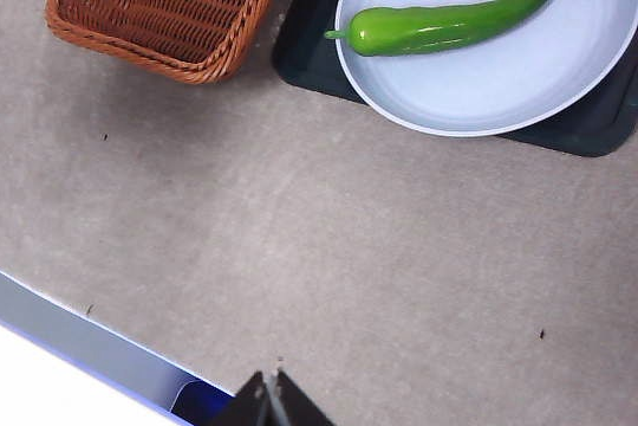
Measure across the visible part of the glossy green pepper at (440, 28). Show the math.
True size ≈ 13.5 cm
Endpoints: (325, 34), (518, 24)
Size in pixels = √((518 - 325)² + (34 - 24)²) = 193 px
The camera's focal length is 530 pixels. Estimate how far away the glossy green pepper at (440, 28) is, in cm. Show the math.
Depth = focal length · true size / size in pixels = 530 · 13.5 / 193 = 37.1 cm
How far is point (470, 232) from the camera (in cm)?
37.1
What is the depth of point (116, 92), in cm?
49.1
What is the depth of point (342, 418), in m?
0.373
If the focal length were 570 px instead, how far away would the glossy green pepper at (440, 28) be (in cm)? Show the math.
Depth = focal length · true size / size in pixels = 570 · 13.5 / 193 = 39.9 cm
